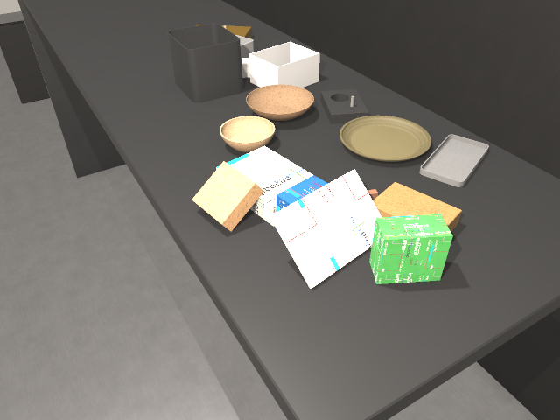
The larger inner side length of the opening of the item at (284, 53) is 4.4 in.
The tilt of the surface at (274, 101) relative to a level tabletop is 32 degrees.
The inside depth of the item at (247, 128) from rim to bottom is 0.9 in.
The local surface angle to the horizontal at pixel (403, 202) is 0 degrees.
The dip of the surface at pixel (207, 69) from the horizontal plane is 90 degrees.
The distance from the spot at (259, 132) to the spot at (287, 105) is 4.9 in.
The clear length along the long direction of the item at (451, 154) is 5.3 in.
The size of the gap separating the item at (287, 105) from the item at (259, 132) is 0.5 in.
